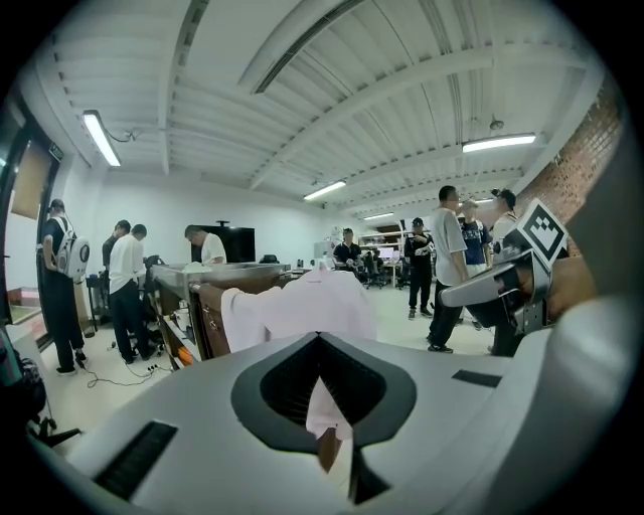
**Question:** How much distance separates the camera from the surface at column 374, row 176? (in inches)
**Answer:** ~115.6 inches

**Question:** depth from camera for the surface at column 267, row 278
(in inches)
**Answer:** ~21.2 inches

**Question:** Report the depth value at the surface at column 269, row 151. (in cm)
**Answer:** ~226.2 centimeters

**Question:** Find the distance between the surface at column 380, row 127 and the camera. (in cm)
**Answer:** ~173.0 centimeters

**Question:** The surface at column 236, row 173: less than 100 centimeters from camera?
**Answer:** No

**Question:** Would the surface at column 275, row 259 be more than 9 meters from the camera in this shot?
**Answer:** No

